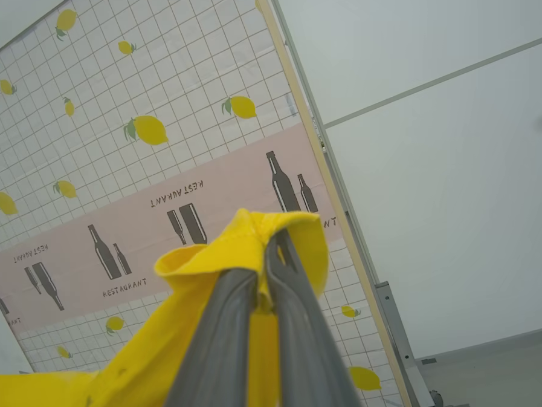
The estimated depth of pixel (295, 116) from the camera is seventy-one centimetres.
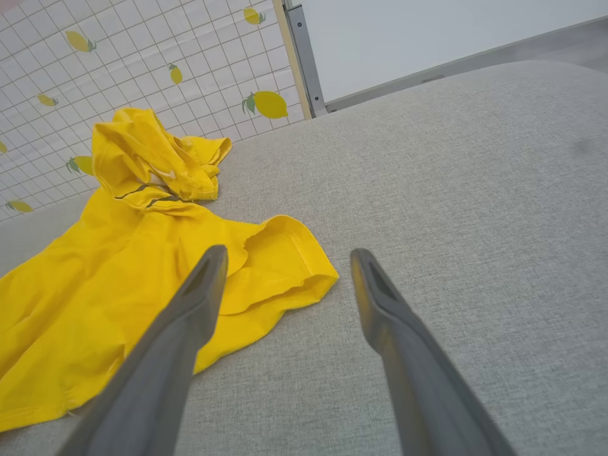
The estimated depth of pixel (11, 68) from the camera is sixty-nine centimetres.
